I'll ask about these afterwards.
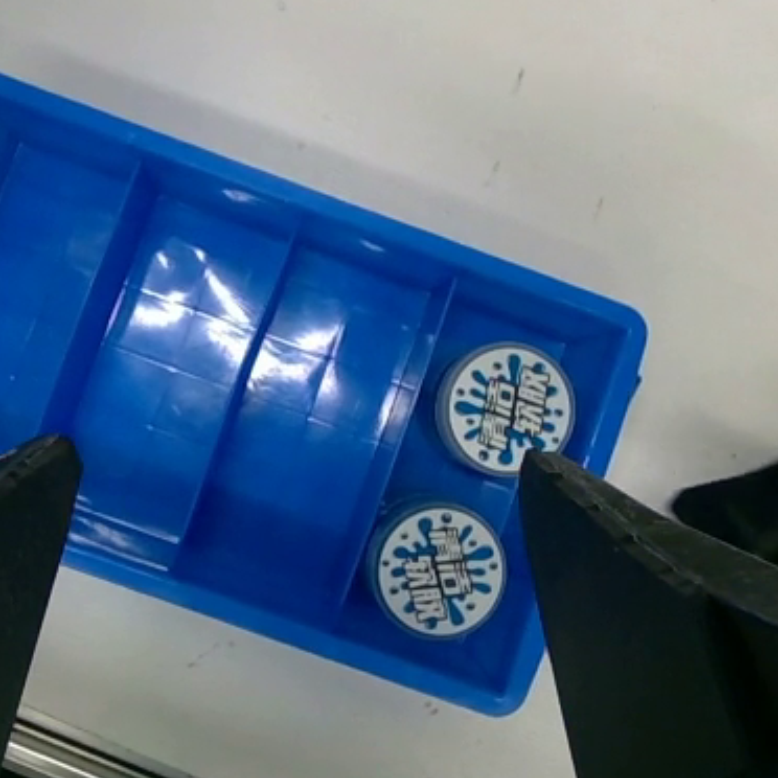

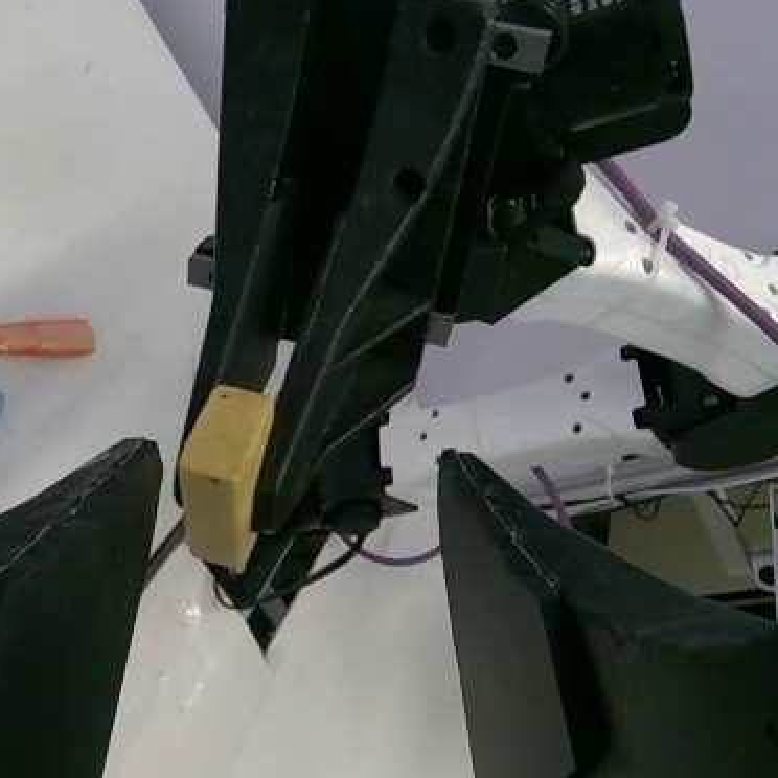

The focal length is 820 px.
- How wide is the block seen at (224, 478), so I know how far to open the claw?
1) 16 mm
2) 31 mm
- 1)
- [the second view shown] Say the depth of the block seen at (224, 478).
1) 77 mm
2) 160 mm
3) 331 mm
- 2)
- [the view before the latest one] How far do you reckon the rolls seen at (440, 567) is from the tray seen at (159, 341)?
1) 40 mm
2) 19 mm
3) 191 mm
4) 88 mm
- 3)
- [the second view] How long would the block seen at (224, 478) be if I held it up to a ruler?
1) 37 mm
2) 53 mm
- 1)
